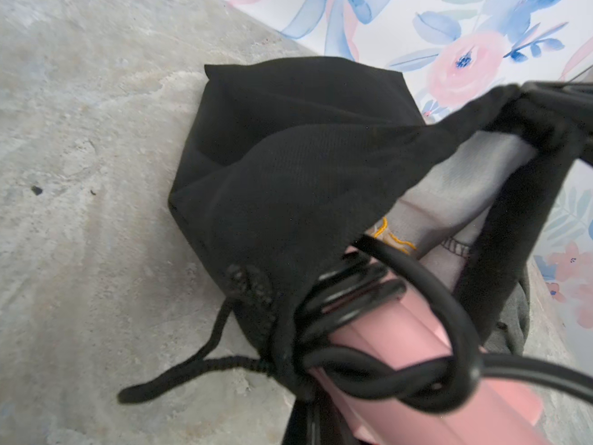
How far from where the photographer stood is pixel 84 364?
14.0 cm

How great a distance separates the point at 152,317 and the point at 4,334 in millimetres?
56

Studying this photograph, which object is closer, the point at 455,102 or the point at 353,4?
the point at 353,4

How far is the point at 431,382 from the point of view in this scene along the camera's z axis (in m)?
0.067

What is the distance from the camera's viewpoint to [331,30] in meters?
0.395

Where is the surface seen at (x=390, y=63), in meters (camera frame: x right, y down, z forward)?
(0.141, -0.221, 0.451)

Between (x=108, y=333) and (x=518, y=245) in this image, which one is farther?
(x=108, y=333)

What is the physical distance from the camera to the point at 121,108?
0.669 feet

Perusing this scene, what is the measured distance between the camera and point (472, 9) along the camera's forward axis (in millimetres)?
402

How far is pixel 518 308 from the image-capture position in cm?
28.4

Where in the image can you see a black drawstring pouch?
(285, 169)

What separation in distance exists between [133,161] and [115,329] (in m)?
0.095

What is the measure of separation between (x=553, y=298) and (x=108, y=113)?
740 millimetres

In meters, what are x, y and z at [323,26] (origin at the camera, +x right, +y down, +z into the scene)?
(0.036, -0.231, 0.389)

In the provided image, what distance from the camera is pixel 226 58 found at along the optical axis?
28.2 centimetres

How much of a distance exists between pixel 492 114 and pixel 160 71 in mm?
223

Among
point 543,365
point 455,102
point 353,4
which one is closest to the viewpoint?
point 543,365

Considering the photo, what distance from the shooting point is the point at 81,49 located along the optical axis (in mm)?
207
